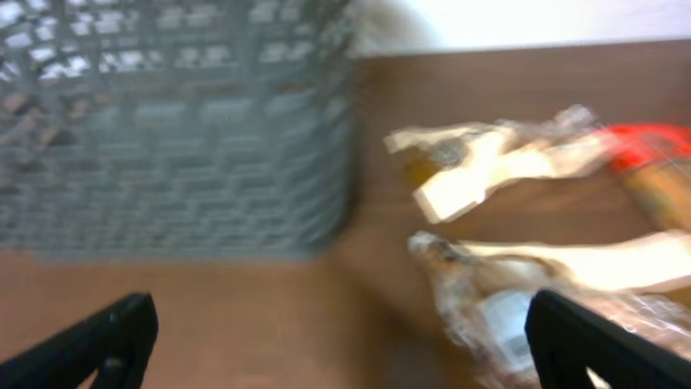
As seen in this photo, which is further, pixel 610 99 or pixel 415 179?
pixel 610 99

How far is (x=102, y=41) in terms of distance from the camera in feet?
0.491

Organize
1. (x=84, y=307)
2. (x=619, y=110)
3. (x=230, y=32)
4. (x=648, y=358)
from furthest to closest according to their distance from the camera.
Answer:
1. (x=619, y=110)
2. (x=84, y=307)
3. (x=230, y=32)
4. (x=648, y=358)

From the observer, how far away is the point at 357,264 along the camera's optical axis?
0.318 metres

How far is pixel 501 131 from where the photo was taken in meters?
0.339

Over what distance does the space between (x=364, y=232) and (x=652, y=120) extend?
0.388 m

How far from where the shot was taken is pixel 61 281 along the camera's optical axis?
0.328 m

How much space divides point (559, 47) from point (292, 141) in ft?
1.856

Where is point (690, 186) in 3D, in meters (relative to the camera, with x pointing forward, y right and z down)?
(0.312, 0.312, -0.006)

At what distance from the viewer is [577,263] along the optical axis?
0.986ft

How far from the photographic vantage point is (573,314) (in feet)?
0.251

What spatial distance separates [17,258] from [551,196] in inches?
21.45

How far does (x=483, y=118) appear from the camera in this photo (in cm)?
45.0

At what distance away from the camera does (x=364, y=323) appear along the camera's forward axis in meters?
0.280

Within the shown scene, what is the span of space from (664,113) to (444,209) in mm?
338

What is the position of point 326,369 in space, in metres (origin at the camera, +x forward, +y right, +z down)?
(0.259, -0.012, 0.131)

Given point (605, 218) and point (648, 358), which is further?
point (605, 218)

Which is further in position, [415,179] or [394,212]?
[415,179]

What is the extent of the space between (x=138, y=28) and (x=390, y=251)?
0.829ft

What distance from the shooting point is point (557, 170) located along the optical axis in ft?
1.155

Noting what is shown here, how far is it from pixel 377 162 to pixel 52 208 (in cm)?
30.1

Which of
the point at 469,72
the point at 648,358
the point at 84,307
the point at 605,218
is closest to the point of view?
the point at 648,358

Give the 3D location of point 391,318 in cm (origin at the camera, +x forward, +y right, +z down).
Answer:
(28.2, 3.9, 10.1)
